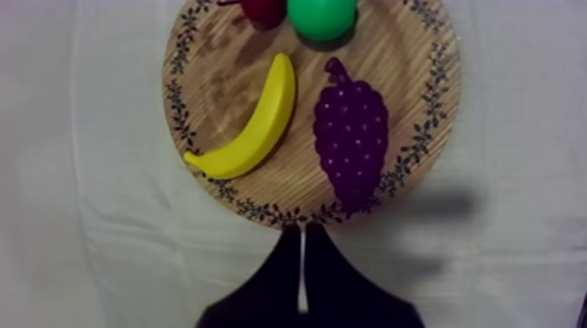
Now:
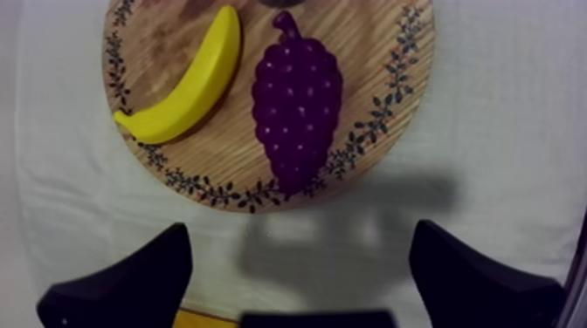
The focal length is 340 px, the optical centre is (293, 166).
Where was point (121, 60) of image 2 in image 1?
[184, 105]
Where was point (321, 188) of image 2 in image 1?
[376, 205]
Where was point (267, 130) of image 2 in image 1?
[330, 161]
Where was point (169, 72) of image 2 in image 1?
[231, 114]
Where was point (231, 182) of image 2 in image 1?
[297, 207]
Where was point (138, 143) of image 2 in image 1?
[208, 179]
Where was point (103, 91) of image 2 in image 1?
[168, 134]
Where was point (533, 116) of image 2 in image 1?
[549, 124]
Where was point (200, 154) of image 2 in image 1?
[267, 185]
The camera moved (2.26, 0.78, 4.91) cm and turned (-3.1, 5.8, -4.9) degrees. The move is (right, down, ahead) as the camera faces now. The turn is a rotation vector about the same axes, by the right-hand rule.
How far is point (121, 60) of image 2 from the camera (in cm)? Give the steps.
Match in image 1: (184, 105)
Lens distortion: too large to triangulate
Estimated depth ≈ 31.2 cm
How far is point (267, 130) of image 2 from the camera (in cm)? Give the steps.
Match in image 1: (330, 161)
Lens distortion: small
Without the rotation = (330, 161) rotated by (3.1, -5.8, 4.9) degrees = (297, 144)
Shift in x = 297 - 267 = 30 px
Pixels from centre = 297 - 293 = 4 px
Depth = (focal length · move right - pixels from centre · move ahead) / shift = (340 · 2.26 - 4 · 4.91) / 30 = (768.4 - 19.64) / 30 = 748.76 / 30 = 25.0 cm
